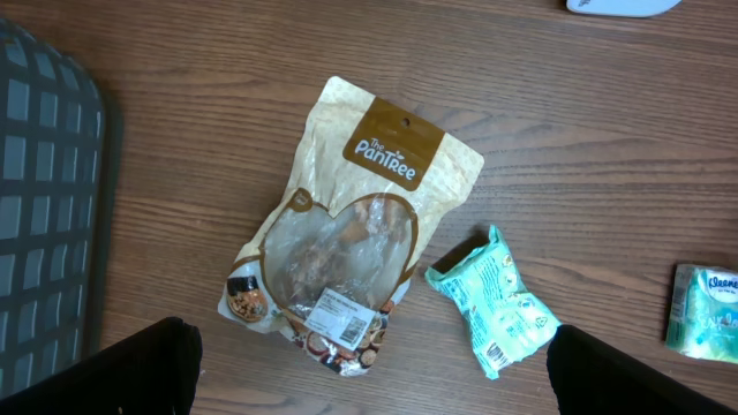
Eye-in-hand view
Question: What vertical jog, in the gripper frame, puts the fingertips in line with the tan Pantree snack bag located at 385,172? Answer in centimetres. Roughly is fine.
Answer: 4 down

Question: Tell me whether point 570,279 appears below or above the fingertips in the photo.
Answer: above

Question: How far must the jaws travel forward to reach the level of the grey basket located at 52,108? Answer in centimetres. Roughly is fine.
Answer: 18

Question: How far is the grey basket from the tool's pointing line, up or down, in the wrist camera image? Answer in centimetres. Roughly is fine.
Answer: 2 up

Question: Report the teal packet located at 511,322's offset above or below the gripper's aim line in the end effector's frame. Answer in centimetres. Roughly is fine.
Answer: 15 down

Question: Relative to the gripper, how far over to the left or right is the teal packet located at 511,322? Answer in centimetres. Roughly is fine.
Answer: 12 to the right

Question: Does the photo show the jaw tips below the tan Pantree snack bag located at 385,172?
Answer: yes

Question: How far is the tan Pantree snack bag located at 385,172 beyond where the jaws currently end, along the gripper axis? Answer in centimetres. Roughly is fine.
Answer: 22

